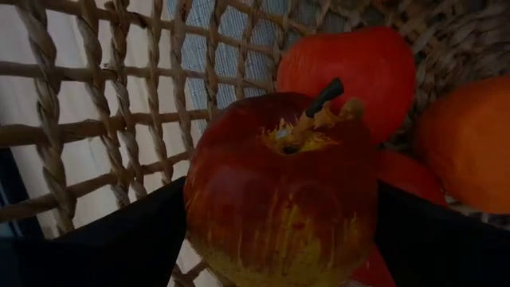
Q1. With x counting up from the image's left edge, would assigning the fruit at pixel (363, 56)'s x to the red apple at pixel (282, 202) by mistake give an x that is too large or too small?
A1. too large

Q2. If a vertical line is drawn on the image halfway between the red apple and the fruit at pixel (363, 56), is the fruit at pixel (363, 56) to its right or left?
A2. right

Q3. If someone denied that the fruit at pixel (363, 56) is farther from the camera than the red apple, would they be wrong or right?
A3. wrong

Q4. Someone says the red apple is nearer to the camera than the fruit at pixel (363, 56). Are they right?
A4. yes

